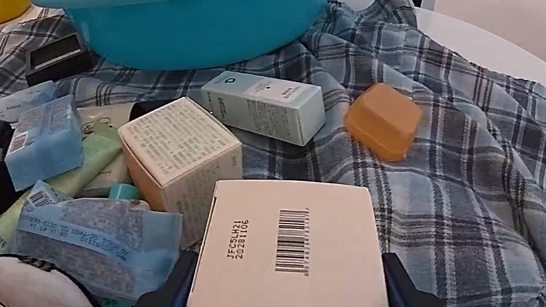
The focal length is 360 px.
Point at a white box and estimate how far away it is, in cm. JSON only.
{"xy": [288, 272], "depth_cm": 10.2}
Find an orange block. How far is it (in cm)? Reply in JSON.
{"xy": [384, 121], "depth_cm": 19.4}
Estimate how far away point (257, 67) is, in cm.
30.6
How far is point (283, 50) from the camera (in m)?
0.314
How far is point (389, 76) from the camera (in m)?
0.254
